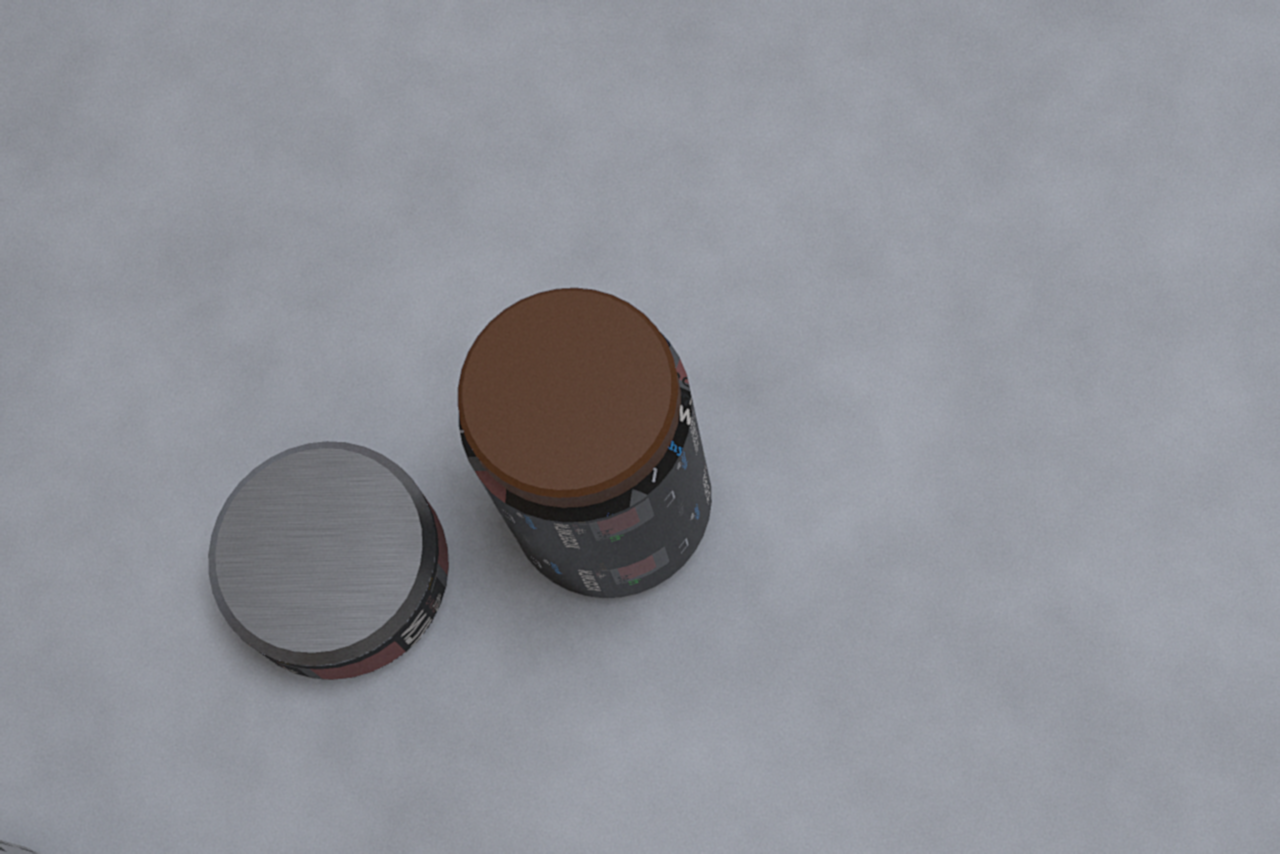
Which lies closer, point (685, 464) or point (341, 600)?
point (685, 464)

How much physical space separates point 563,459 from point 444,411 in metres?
0.16

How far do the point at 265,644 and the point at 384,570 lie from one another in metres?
0.05

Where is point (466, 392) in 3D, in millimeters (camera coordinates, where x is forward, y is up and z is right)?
(625, 11, -55)

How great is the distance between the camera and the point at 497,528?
74.8cm

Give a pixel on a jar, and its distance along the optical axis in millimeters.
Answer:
[586, 440], 616 millimeters

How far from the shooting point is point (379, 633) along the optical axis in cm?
70.5

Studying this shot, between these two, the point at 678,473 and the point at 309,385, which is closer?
the point at 678,473

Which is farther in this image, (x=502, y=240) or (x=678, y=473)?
(x=502, y=240)

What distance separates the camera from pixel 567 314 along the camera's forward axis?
0.63 m

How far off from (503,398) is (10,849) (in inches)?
9.65

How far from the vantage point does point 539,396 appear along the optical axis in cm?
62.2

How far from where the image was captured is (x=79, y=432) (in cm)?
77.7

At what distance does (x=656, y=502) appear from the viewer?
0.64 metres

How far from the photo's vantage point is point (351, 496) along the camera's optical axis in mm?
721

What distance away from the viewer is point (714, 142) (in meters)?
0.79

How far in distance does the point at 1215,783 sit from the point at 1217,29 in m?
0.30

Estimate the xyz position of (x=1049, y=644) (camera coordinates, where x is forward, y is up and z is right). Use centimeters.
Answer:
(71.4, -7.9, 14.9)
